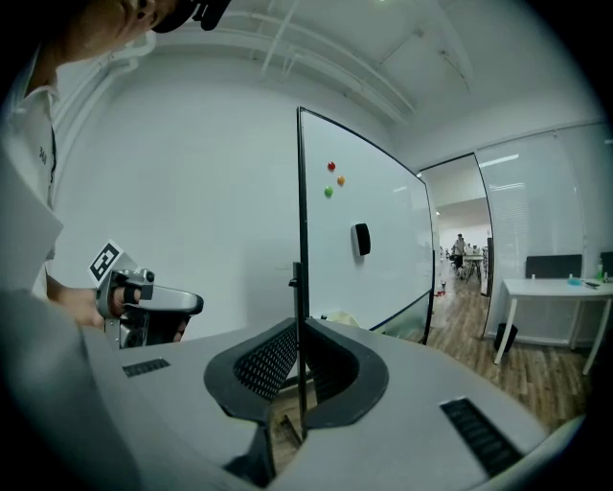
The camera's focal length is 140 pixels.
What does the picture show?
A wide-angle view of a white office-like room with a board on a stand, a person at the left holding a device, and an open doorway to another room.
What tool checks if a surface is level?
A spirit level.
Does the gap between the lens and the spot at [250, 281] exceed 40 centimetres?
yes
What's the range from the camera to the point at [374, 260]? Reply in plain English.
It's about 54.8 centimetres away.
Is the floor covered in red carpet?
No, the floor looks like wood.
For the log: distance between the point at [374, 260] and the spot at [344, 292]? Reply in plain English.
Estimated: 19.1 centimetres.
